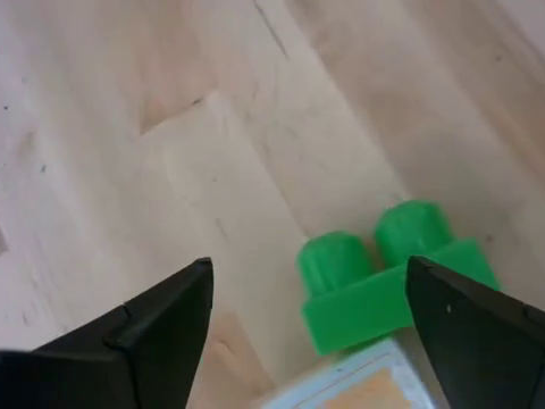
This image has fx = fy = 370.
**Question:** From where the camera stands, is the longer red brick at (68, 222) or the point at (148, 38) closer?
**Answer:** I don't see a longer red brick.

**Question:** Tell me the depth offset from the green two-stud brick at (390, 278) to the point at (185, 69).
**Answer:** Around 56 mm deeper.

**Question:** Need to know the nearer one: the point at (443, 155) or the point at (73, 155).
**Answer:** The point at (443, 155) is closest.

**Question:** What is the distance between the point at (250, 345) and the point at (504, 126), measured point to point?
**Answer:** Somewhere around 141 mm.

